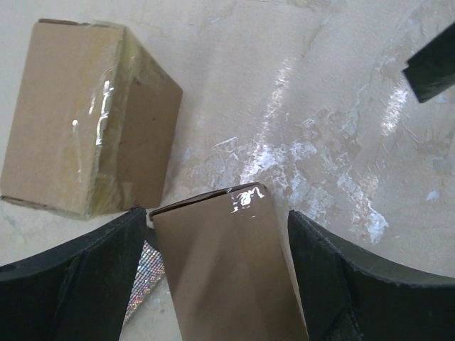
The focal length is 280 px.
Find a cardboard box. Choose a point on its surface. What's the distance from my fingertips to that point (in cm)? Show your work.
Where the fingertips would meet: at (216, 218), depth ≈ 14.8 cm
Cardboard box: at (92, 135), depth ≈ 15.4 cm
Forward = object depth - fingertip depth = 15.4 - 14.8 = 0.6 cm
Right of the fingertips ≈ -7.0 cm
Down from the fingertips ≈ -4.5 cm
Straight-line distance = sqrt(forward^2 + right^2 + down^2) = sqrt(0.6^2 + (-7.0)^2 + (-4.5)^2) = 8.3 cm
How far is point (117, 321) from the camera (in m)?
0.108
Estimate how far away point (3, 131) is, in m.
0.289
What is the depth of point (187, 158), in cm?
25.0
